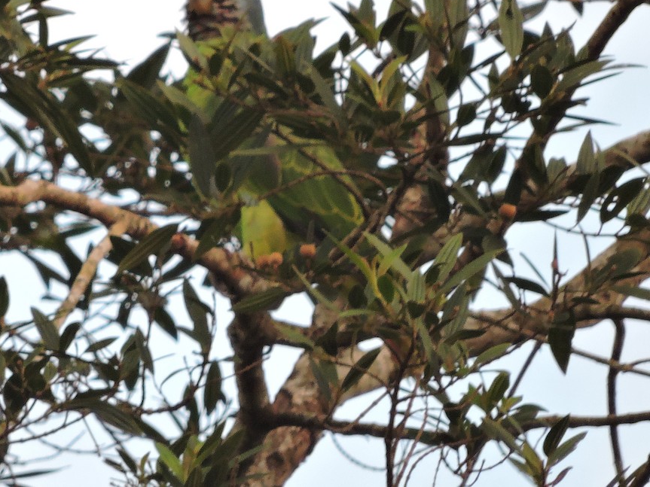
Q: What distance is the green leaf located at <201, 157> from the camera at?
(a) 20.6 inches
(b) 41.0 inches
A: b
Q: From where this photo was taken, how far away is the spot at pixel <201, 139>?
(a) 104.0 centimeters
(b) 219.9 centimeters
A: a
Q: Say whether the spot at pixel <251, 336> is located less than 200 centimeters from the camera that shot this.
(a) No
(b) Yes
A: b
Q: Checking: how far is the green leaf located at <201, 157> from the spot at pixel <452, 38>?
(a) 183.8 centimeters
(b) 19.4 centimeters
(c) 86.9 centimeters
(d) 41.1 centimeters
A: b
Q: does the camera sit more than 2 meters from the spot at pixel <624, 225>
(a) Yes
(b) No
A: b
